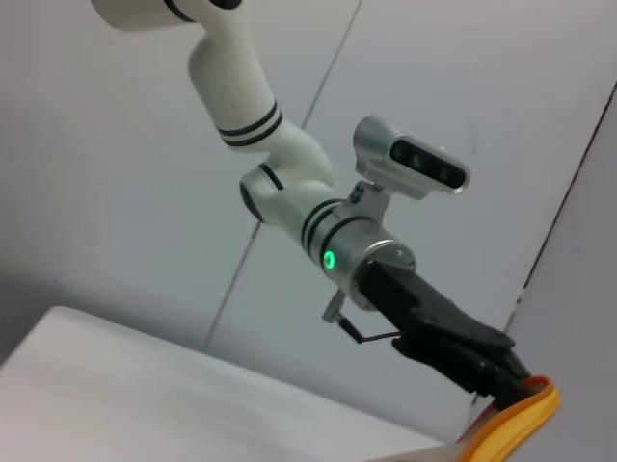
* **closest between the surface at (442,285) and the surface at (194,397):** surface at (194,397)
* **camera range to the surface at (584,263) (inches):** 34.9
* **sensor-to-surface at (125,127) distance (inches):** 31.2
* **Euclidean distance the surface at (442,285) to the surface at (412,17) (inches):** 16.1
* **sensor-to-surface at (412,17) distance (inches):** 33.3
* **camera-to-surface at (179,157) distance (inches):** 32.0
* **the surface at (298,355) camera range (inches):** 35.6
